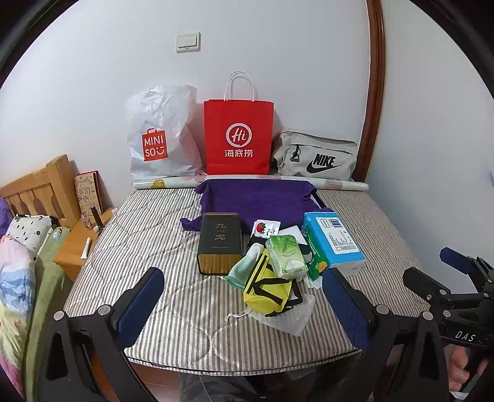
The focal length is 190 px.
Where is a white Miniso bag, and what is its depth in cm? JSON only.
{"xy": [162, 144], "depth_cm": 52.0}
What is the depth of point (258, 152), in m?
0.634
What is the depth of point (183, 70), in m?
0.518
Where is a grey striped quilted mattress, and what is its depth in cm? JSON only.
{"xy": [187, 334], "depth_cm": 24.8}
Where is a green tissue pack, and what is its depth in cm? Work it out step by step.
Location: (285, 256)
Endpoints: (277, 235), (293, 278)
Span in the image = √((293 − 277)² + (278 − 235)²) = 46 px
Physical span ≈ 7.8 cm
Depth = focal length × physical span / span in the image = 190 × 7.8 / 46 = 32.2 cm
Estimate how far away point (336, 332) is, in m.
0.253
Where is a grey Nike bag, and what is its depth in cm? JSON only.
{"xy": [301, 154], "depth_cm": 63.1}
